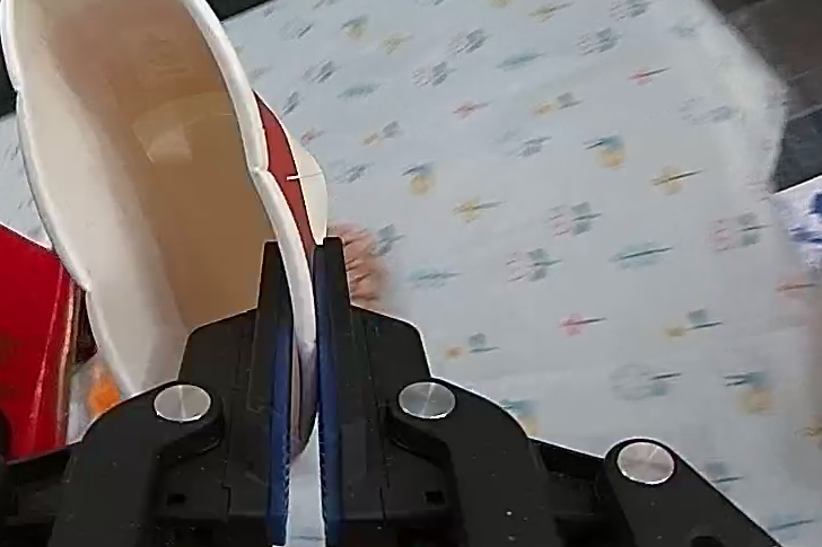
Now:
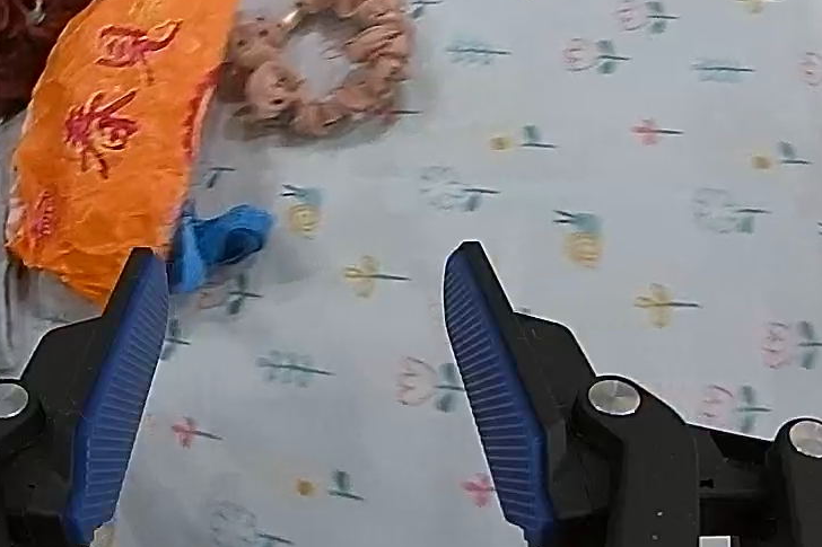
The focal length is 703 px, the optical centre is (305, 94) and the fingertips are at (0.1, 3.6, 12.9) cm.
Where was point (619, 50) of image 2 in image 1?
[550, 255]
